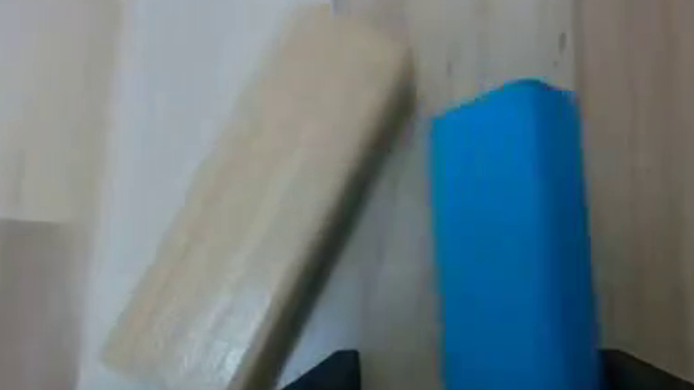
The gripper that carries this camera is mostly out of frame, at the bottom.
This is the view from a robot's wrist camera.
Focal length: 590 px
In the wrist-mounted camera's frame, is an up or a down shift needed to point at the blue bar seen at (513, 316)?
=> up
